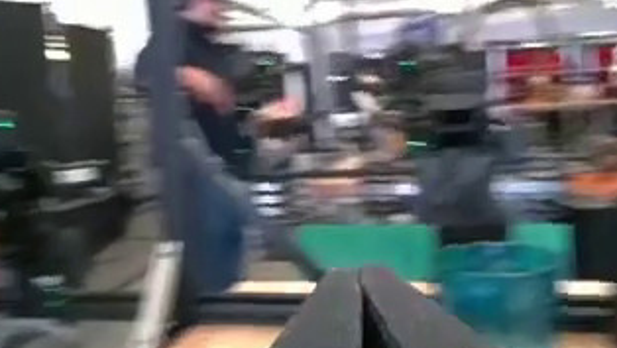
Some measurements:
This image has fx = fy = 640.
- point (118, 295) depth value: 0.90 m
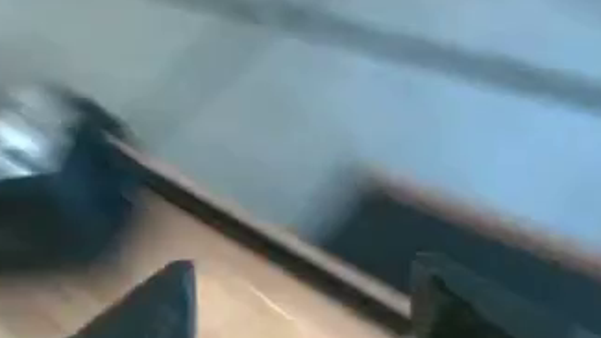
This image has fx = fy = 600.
- point (158, 2) depth value: 2.53 m
